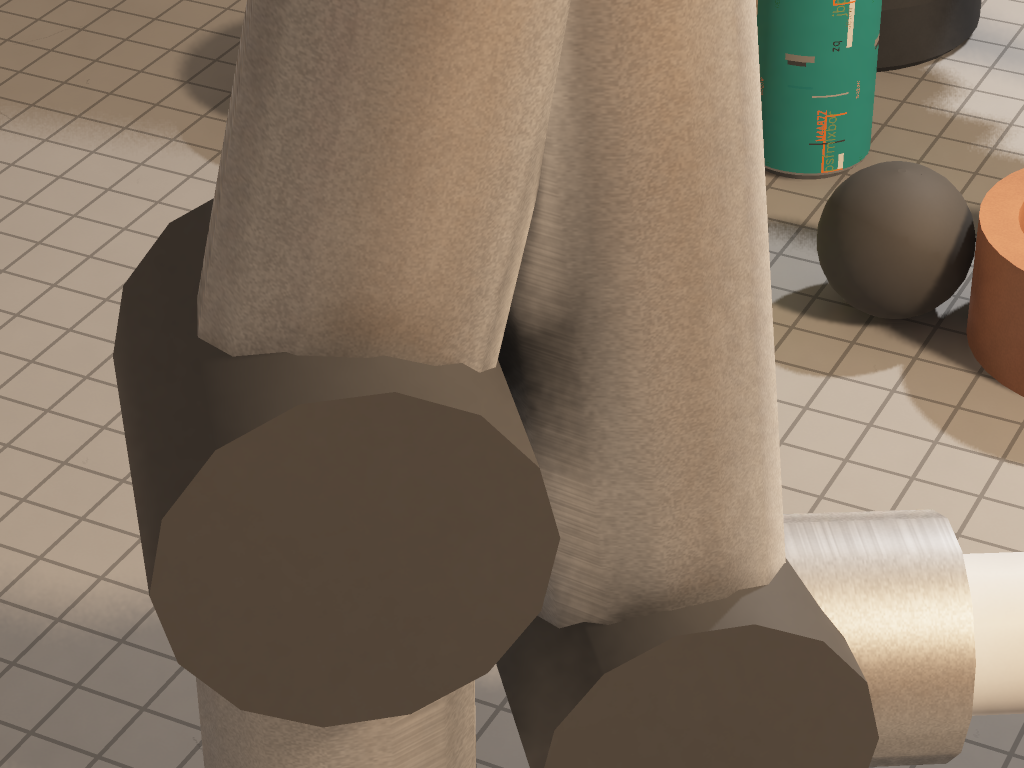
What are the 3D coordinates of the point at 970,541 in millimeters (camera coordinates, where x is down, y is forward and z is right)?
(50, 816, 147)

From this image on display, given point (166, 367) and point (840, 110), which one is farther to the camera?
point (840, 110)

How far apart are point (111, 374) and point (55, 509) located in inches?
3.19

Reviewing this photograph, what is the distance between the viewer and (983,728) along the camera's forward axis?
0.741 meters

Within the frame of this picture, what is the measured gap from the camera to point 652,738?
58.2 centimetres

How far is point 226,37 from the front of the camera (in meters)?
1.128

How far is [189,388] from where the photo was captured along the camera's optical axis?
503 millimetres

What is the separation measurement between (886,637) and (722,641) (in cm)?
5.1

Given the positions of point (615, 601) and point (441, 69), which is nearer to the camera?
point (441, 69)

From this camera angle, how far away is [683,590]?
57.2cm

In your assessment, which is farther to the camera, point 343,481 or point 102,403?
point 102,403

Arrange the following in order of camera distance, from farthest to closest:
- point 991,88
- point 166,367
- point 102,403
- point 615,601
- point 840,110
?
point 991,88 > point 840,110 > point 102,403 > point 615,601 > point 166,367

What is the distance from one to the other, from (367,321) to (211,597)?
0.063 m

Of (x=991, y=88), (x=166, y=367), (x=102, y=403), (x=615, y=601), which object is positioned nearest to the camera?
(x=166, y=367)

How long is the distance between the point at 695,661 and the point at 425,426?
0.381 feet

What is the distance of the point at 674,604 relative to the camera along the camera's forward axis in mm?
574

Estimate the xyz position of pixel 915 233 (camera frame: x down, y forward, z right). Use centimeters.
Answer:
(-5.3, 89.1, 14.1)

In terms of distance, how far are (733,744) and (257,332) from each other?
0.166 meters

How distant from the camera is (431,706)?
1.805 ft

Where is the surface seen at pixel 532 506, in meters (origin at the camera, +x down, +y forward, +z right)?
(0.024, 0.503, 0.004)

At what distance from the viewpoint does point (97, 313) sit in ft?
3.066

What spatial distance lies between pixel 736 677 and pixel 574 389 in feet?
0.283

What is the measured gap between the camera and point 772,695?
0.583m
